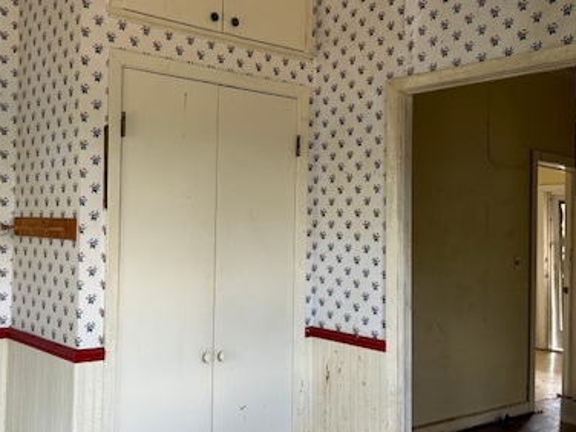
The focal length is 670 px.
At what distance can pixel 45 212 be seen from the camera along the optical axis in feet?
8.44

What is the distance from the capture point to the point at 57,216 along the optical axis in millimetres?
2476

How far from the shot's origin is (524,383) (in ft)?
18.0

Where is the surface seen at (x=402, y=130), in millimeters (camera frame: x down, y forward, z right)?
(-345, 2786, 458)

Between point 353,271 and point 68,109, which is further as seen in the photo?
point 353,271

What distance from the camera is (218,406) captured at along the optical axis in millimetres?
2771

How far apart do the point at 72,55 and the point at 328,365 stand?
1.70m

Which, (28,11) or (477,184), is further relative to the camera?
(477,184)

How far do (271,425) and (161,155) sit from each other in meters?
1.28

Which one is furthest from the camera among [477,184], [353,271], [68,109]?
[477,184]

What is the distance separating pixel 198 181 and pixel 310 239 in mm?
662

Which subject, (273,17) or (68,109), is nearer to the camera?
(68,109)

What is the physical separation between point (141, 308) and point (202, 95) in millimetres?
891

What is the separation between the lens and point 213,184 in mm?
2759

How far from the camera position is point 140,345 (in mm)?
2522

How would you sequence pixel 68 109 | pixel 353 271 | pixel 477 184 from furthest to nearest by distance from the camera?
pixel 477 184, pixel 353 271, pixel 68 109

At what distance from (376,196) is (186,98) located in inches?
34.6

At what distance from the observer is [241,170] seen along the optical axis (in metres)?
2.85

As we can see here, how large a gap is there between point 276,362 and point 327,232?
62cm

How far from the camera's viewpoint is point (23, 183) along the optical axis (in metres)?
2.76

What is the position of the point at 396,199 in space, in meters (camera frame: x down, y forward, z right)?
(-0.06, 2.76, 0.43)

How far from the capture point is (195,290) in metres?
2.70

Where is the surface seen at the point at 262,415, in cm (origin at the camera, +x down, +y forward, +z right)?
(87, 292, -11)
